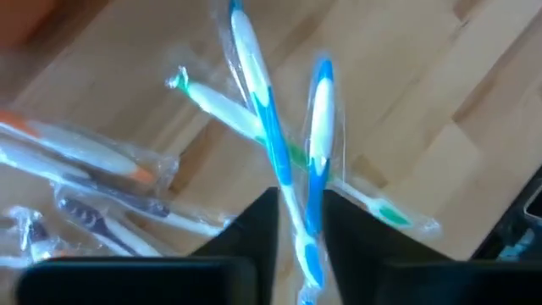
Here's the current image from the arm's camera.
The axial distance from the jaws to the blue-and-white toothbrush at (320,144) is 6.9 centimeters.
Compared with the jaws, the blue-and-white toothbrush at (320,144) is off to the right.
